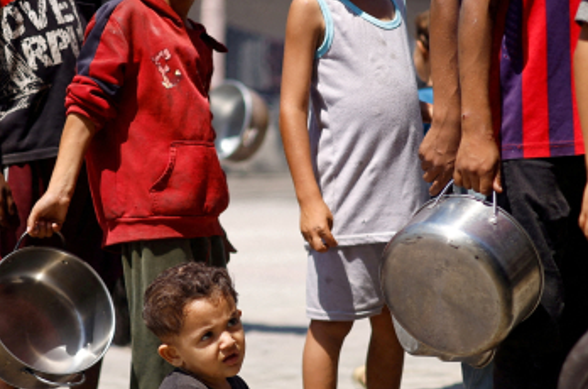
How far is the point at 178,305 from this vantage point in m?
3.75

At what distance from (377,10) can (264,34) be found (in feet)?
99.5

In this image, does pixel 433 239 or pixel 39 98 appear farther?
pixel 39 98

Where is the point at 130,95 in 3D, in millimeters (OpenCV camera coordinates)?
(-508, -308, 4176)

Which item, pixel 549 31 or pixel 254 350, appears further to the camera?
pixel 254 350

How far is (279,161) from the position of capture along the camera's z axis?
3219cm

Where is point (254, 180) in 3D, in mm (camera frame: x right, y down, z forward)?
(-846, -306, 28562)

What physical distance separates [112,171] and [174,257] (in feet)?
1.13

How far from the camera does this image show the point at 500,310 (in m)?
3.43

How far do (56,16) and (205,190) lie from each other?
0.92m

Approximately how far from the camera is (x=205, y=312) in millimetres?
3727

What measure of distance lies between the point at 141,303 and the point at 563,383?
1.69 m

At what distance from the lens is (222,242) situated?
4361 mm

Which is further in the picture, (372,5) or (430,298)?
(372,5)

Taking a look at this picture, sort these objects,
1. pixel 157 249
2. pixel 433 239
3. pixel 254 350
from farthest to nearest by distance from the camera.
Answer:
pixel 254 350 > pixel 157 249 > pixel 433 239

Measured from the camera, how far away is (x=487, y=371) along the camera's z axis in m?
4.32

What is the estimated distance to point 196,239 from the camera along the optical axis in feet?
13.8

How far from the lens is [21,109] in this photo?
15.0 feet

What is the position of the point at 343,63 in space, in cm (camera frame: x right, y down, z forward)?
(16, -43, 437)

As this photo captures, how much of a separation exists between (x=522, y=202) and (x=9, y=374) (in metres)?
1.63

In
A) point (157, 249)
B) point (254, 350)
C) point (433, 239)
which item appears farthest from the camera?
point (254, 350)

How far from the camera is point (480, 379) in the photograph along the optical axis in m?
4.36

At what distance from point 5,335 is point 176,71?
3.18ft
